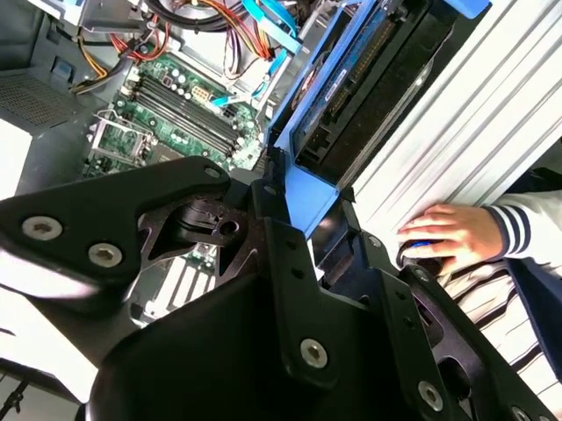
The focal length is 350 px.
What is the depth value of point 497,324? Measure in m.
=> Point 497,324 sits about 0.648 m away.
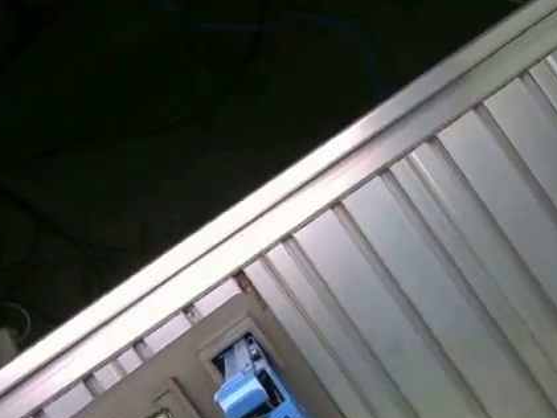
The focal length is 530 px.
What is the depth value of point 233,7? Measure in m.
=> Point 233,7 sits about 1.213 m away.
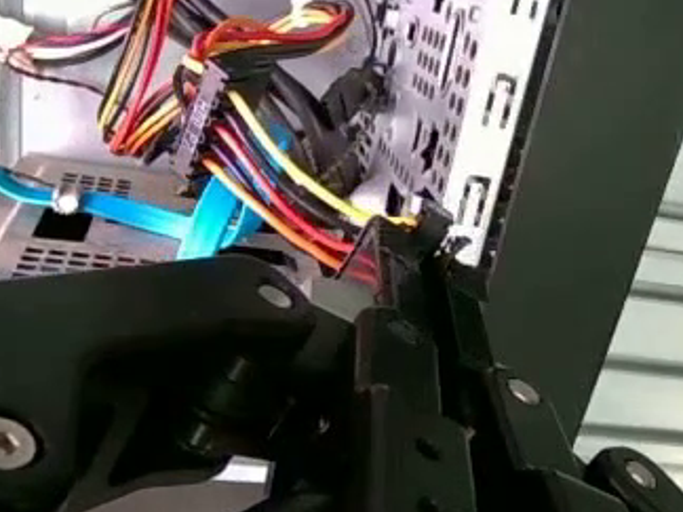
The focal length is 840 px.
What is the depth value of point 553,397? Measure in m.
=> Point 553,397 sits about 0.210 m away.
